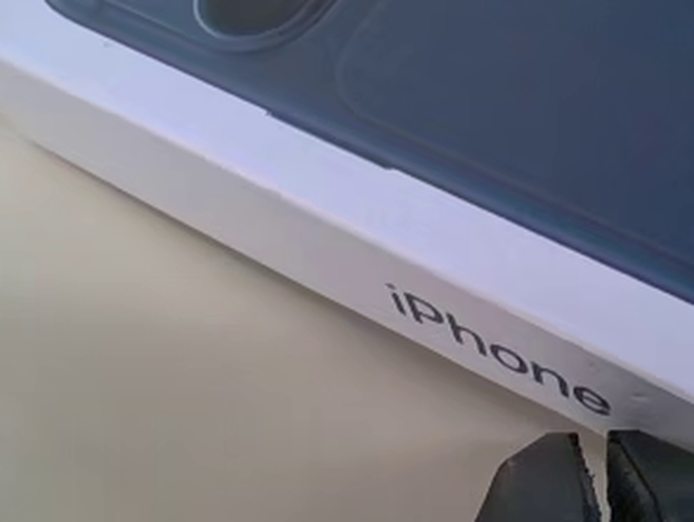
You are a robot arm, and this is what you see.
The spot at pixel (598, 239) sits 89 millimeters from the camera.
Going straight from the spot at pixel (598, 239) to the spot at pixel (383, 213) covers 22 millimeters.
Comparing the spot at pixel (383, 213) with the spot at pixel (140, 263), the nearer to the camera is the spot at pixel (383, 213).
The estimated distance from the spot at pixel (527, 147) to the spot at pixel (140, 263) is 65 millimeters.
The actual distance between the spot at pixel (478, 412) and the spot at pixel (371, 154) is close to 36 millimeters.
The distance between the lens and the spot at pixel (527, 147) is 97 millimeters.
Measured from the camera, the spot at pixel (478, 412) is 116 millimeters away.
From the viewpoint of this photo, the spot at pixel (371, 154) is 101 millimeters away.
